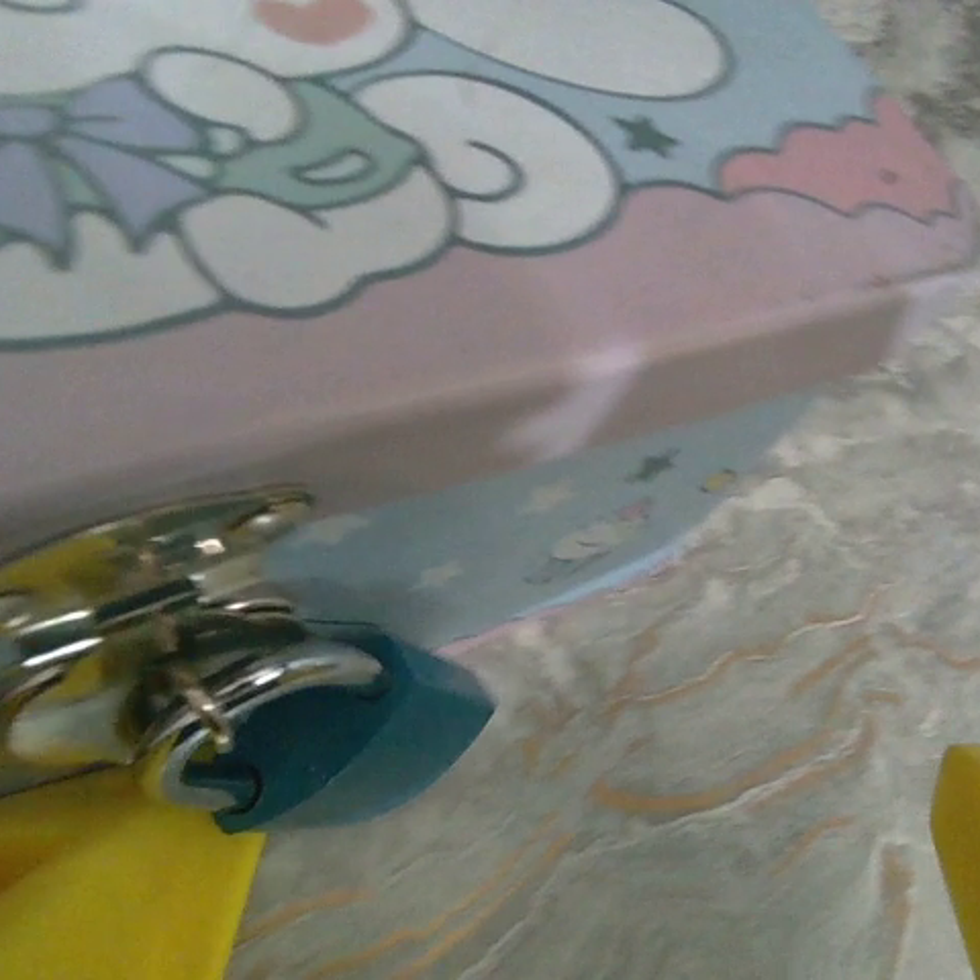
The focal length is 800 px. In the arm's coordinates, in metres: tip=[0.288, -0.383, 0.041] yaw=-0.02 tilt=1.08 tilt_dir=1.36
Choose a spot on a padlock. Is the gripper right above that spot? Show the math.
Padlock: pixel (344, 729)
Spot straight below the gripper: (543, 831)
Gap right in the image ~ -0.029 m
Gap up in the image ~ -0.001 m
Image right, in the arm's axes = (cos(yaw), sin(yaw)) = (cos(-0.02), sin(-0.02)) = (1.000, -0.020)
Image up, in the arm's axes = (-sin(yaw), cos(yaw)) = (0.020, 1.000)
Move = gap right * image right + gap up * image up = -0.029 * (1.000, -0.020) + (-0.001) * (0.020, 1.000) = (-0.029, 0.000) m
New position = tip + move = (0.288, -0.383) + (-0.029, 0.000) = (0.259, -0.383) m
Distance to move = sqrt((-0.029)**2 + 0.000**2) = 0.029 m
Lined up (within 0.02 m)? 0.029 >= 0.02, so no
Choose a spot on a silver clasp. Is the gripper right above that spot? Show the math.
Silver clasp: pixel (127, 582)
Spot straight below the gripper: (543, 831)
Gap right in the image ~ -0.045 m
Gap up in the image ~ 0.000 m
Image right, in the arm's axes = (cos(yaw), sin(yaw)) = (cos(-0.02), sin(-0.02)) = (1.000, -0.020)
Image up, in the arm's axes = (-sin(yaw), cos(yaw)) = (0.020, 1.000)
Move = gap right * image right + gap up * image up = -0.045 * (1.000, -0.020) + 0.000 * (0.020, 1.000) = (-0.045, 0.001) m
New position = tip + move = (0.288, -0.383) + (-0.045, 0.001) = (0.243, -0.382) m
Distance to move = sqrt((-0.045)**2 + 0.001**2) = 0.045 m
Lined up (within 0.02 m)? 0.045 >= 0.02, so no
